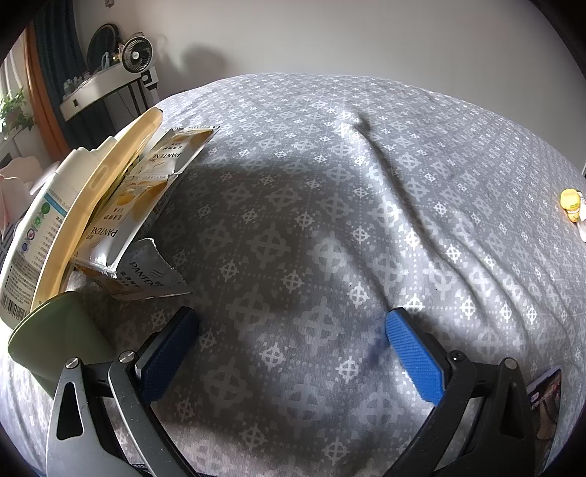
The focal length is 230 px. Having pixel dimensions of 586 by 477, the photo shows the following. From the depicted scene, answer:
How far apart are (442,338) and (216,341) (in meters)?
0.108

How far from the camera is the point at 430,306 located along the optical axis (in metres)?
0.093

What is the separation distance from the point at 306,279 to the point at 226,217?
6.9 cm

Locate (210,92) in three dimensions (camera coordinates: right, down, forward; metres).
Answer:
(-0.156, -0.302, 0.357)

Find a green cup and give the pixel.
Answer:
[55, 341]

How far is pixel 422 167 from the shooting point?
16.4 cm

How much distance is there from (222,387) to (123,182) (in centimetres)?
12.8

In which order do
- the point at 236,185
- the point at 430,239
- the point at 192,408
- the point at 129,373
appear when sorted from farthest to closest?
the point at 236,185, the point at 430,239, the point at 192,408, the point at 129,373

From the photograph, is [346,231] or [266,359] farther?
[346,231]

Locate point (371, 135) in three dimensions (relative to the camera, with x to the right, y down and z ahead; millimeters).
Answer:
(83, -109, 199)

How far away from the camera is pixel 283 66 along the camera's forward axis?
0.825m

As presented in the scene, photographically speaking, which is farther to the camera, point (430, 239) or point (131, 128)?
point (430, 239)

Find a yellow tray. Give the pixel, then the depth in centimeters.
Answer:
(99, 191), 8.5 centimeters

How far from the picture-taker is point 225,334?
9.8 cm

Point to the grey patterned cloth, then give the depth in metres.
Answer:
(329, 184), 0.158 metres

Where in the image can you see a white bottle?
(40, 224)

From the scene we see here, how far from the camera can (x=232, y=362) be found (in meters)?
0.090

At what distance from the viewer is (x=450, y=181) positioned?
0.152m

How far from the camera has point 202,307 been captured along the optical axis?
0.351 ft

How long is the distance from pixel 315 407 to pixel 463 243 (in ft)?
0.420

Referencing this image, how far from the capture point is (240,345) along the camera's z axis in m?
0.095
